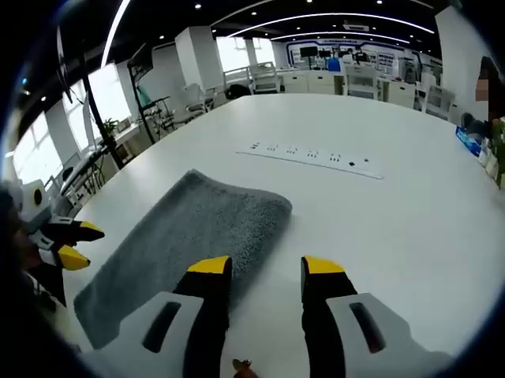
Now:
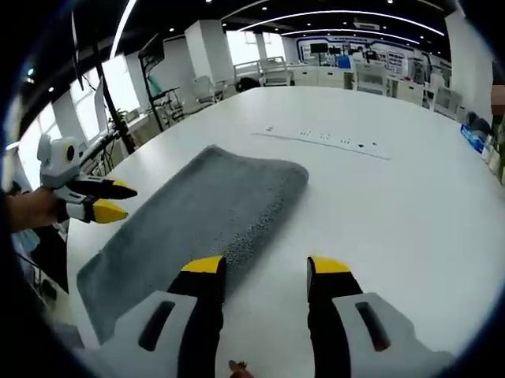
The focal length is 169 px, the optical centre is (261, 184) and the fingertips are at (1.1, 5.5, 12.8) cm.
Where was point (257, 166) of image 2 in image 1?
[238, 196]
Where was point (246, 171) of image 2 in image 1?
[227, 201]
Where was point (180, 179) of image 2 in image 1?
[160, 209]
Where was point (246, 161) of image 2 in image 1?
[227, 189]
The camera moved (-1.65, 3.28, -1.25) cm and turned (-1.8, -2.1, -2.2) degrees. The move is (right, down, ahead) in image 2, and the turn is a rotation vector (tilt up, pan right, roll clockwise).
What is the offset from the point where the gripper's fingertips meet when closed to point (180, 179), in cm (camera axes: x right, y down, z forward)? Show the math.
In image 1: (160, 209)
Lens distortion: too large to triangulate
Depth by eye ~ 23.6 cm
Right of the camera ~ -12.4 cm
Down from the camera ~ -0.8 cm
From the fingertips = (right, down, depth) - fingertips = (-12.4, -0.8, 23.6) - (1.1, 5.5, 12.8) = (-13.5, -6.3, 10.8) cm
If I closed now, would that point be between the fingertips? no
